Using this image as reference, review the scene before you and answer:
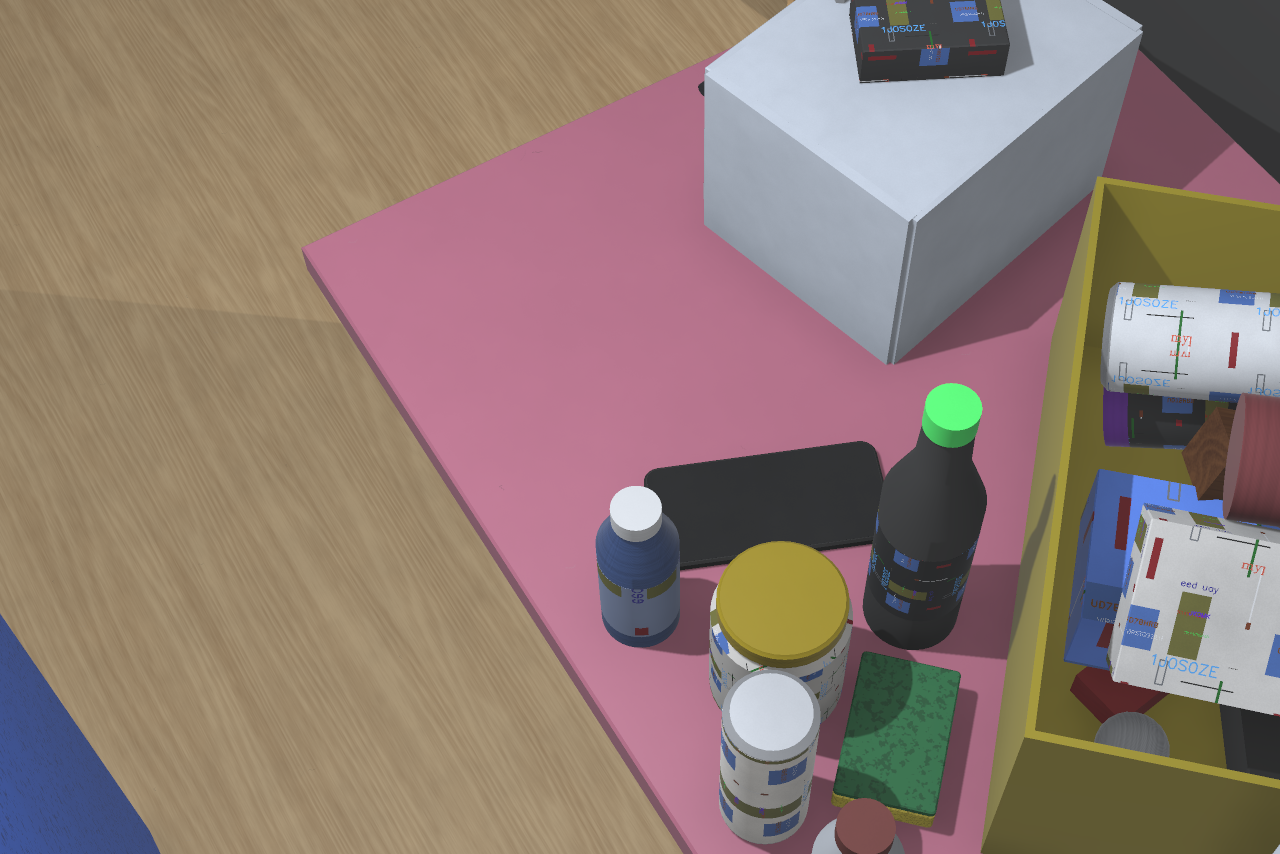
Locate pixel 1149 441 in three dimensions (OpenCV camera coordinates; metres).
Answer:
(0.317, 0.009, 1.149)

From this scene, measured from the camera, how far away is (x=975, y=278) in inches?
50.55

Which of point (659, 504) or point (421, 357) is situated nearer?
point (659, 504)

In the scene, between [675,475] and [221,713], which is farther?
[221,713]

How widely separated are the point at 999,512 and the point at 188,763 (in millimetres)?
1063

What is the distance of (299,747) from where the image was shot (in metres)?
1.947

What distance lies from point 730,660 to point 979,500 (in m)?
0.168

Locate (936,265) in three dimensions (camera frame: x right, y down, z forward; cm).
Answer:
(19.5, -10.6, 121.3)

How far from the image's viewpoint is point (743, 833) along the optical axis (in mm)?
1078

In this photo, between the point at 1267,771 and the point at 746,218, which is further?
the point at 746,218

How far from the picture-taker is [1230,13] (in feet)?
4.659

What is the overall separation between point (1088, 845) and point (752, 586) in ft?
0.777

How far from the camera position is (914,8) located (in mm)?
1199

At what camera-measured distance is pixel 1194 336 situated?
1069mm

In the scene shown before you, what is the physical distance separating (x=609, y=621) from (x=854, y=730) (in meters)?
0.166

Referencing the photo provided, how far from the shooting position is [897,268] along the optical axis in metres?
1.184

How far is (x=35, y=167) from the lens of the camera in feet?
7.848
